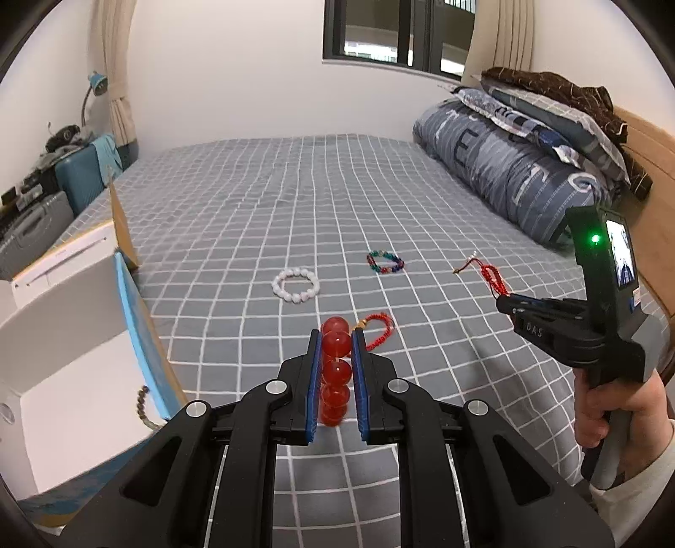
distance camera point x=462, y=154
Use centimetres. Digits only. 78.6
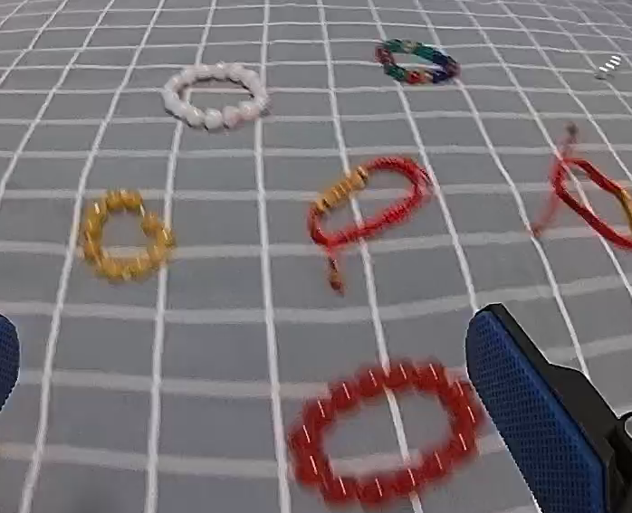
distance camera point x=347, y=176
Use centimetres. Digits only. 31.6
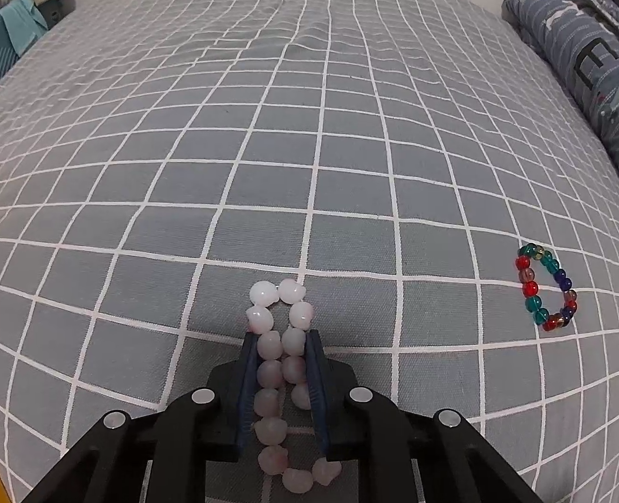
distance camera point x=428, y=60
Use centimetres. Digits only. 32.8
